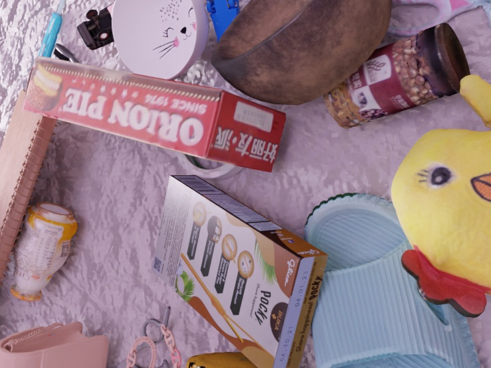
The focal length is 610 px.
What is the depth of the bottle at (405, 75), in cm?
49.8
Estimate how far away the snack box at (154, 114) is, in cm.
58.3
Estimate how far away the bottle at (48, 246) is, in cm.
70.2
